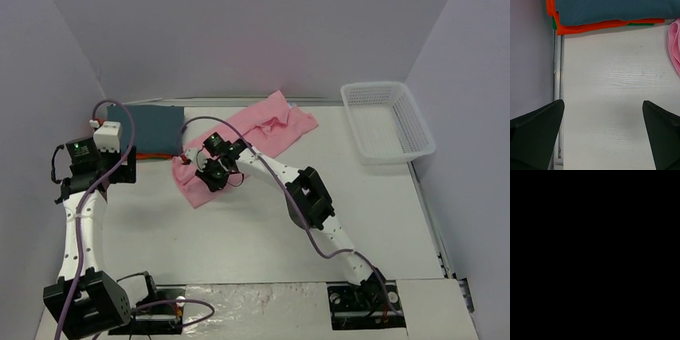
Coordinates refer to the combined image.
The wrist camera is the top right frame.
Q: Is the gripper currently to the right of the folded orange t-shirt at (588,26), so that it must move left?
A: yes
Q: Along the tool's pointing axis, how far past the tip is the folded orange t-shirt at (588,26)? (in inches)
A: 8.7 inches
